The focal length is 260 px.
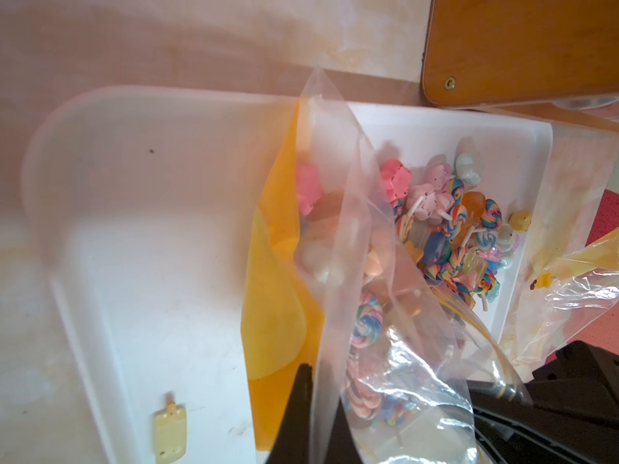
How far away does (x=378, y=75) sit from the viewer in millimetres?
146

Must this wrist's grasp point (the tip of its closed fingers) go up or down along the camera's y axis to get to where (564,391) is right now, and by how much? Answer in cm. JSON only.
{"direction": "down", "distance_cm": 3.0}

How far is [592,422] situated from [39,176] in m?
0.257

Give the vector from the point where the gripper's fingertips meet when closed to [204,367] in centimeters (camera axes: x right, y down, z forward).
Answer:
(-5.4, 1.7, 4.0)

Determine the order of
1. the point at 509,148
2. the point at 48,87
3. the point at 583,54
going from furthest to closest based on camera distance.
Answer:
the point at 509,148, the point at 583,54, the point at 48,87

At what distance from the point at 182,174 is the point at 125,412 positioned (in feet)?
0.354

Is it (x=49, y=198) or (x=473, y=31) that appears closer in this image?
(x=49, y=198)

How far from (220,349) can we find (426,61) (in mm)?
198

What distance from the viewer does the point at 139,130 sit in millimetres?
96

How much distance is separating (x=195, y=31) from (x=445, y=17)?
0.137 m

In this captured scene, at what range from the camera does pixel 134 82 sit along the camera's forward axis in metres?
0.092

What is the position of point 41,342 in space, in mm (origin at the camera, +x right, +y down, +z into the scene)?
(-103, 40, 100)

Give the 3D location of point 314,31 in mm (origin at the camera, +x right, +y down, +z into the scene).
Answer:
(2, -88, 120)

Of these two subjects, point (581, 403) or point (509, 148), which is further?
point (509, 148)

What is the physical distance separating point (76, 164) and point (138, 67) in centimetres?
3.9

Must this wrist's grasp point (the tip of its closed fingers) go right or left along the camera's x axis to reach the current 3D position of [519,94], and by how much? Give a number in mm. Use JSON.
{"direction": "right", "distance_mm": 100}

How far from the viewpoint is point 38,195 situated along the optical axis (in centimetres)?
8.8

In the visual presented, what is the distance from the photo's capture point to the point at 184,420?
13.9cm

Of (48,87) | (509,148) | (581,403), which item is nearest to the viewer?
(48,87)

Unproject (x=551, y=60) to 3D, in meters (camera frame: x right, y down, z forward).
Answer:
(0.105, -0.069, 0.112)

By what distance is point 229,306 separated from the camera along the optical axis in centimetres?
13.4

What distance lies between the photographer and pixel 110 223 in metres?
0.099

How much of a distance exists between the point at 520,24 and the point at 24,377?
25.2cm

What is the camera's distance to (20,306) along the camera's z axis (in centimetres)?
9.4

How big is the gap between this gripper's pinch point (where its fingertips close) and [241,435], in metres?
0.106

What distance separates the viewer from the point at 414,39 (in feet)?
0.499

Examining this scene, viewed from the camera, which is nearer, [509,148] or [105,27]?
[105,27]
